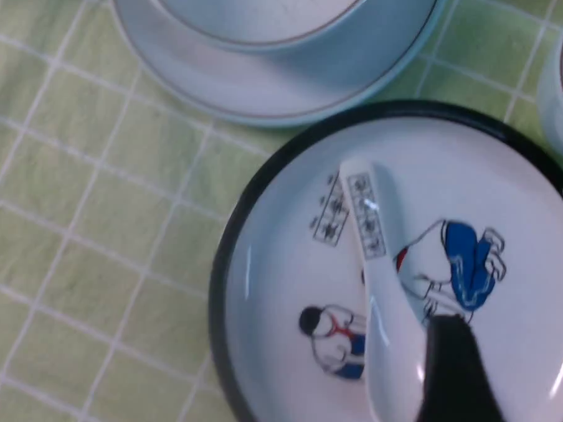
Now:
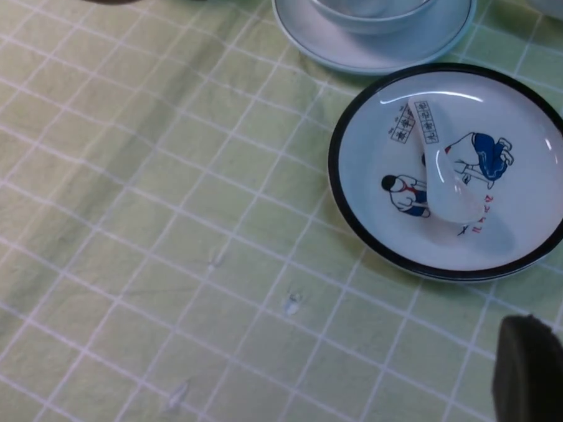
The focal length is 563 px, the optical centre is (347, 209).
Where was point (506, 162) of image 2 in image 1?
[494, 275]
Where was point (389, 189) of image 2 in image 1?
[311, 333]
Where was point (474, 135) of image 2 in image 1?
[445, 226]
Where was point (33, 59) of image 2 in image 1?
out of view
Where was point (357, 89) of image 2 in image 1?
[260, 143]
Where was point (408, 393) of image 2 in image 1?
out of view
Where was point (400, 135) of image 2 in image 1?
[328, 232]
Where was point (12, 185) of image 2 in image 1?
out of view
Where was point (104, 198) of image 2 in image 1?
out of view
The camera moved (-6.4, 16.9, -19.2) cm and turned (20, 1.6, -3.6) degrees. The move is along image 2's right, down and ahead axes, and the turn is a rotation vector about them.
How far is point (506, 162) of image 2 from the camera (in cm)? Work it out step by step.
Same point in image 1: (494, 275)
Lens distortion: small
With the camera's turn undone = (494, 275) rotated by (-20, -1.6, 3.6) degrees = (481, 501)
Disparity in y = 501 - 162 = 339 px
Pixels from centre = 501 - 209 = 292 px
Depth = (focal length * move down - pixels from centre * move ahead) / disparity = (563 * 16.9 - 292 * (-19.2)) / 339 = (9514.7 - (-5606.4)) / 339 = 15121.1 / 339 = 44.6 cm
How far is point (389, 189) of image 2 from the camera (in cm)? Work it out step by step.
Same point in image 1: (311, 333)
Lens distortion: small
With the camera's turn undone = (311, 333) rotated by (-20, -1.6, 3.6) degrees = (272, 563)
Disparity in y = 563 - 189 = 374 px
Pixels from centre = 563 - 209 = 354 px
Depth = (focal length * move down - pixels from centre * move ahead) / disparity = (563 * 16.9 - 354 * (-19.2)) / 374 = (9514.7 - (-6796.8)) / 374 = 16311.5 / 374 = 43.6 cm
